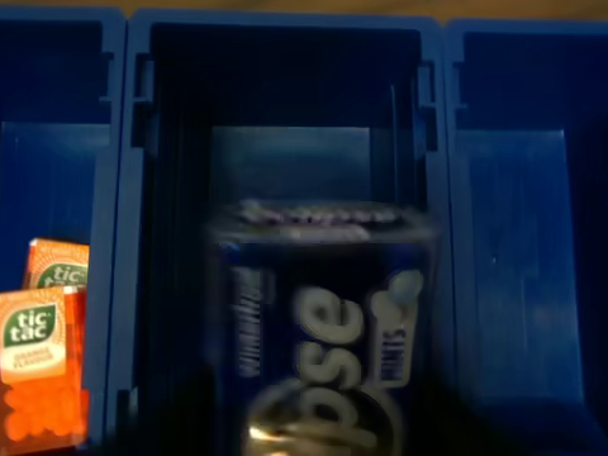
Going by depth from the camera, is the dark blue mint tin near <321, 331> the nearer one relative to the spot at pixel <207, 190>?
yes

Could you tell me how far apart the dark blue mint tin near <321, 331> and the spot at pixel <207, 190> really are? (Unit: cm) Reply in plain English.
13.2 cm or so.

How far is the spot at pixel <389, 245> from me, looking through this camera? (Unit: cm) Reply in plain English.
8.1 cm, roughly.

